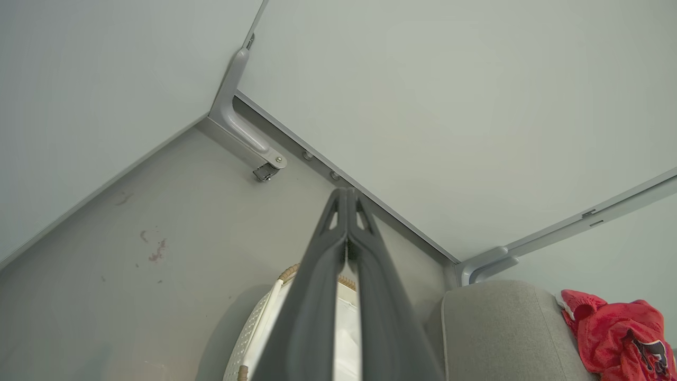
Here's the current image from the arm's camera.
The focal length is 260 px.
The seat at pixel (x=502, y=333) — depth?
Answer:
20.0 inches
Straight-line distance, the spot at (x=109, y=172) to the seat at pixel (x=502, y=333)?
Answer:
30.0 inches
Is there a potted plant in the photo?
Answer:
No, there isn't.
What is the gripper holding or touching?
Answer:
The gripper appears to be holding nothing; its fingers are closed with no object visible between them.
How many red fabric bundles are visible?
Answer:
There is one red fabric bundle.
